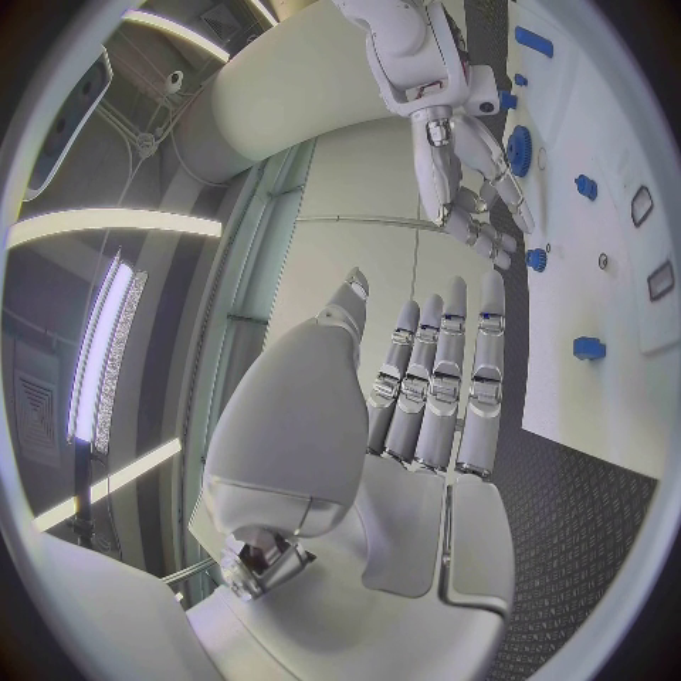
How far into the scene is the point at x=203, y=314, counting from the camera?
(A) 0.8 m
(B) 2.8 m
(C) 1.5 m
C

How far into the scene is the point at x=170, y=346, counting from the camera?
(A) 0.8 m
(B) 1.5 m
B

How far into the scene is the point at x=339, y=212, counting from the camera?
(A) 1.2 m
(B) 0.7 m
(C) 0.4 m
A

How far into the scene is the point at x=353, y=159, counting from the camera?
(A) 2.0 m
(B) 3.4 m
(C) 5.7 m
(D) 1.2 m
D

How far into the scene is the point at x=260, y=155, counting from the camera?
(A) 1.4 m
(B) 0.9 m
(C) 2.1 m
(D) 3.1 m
A

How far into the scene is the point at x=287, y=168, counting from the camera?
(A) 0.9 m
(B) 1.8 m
B

